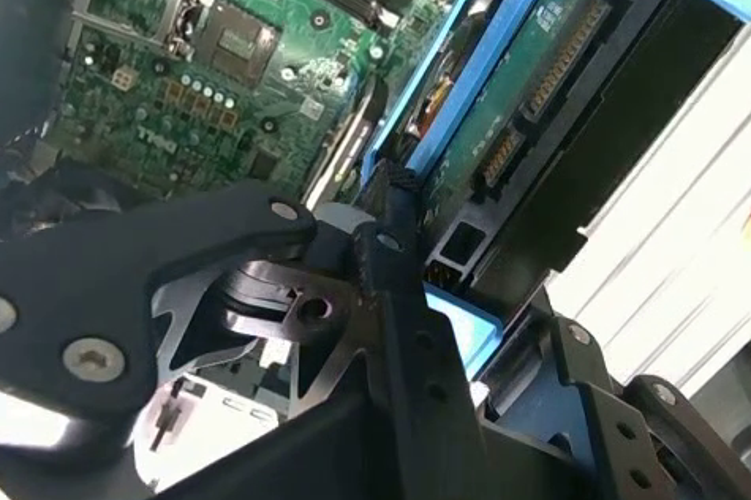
Set the gripper width for the square CPU chip: how wide is it? Measure in millimetres. -> 42
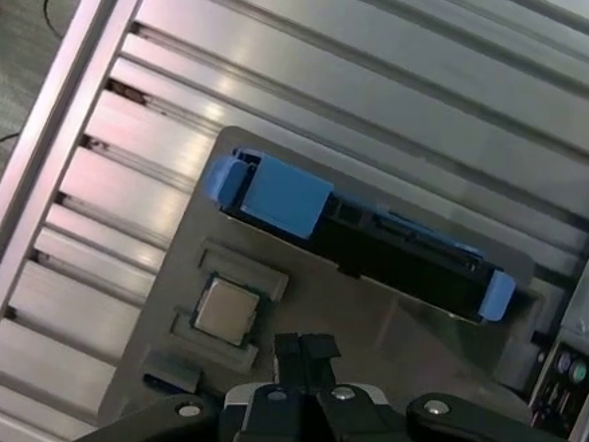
Set the gripper width for the small chip: how wide is it? Measure in millimetres. -> 33
